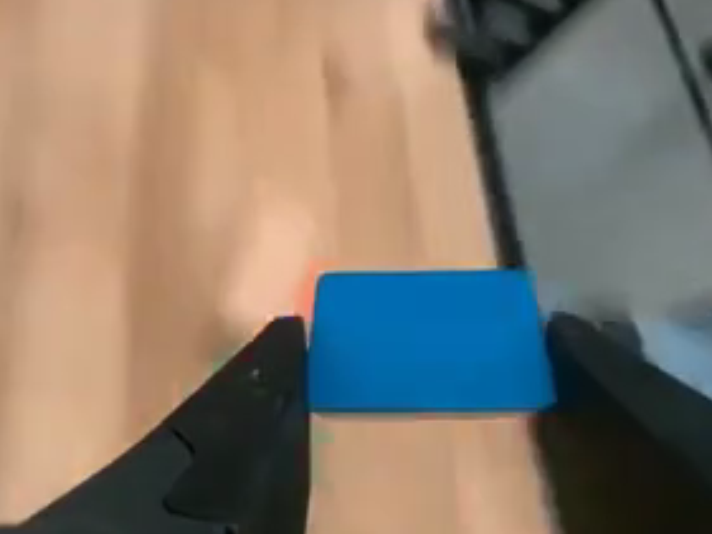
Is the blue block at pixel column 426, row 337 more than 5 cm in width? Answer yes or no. No.
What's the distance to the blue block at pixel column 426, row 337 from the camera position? Around 10.0 cm.
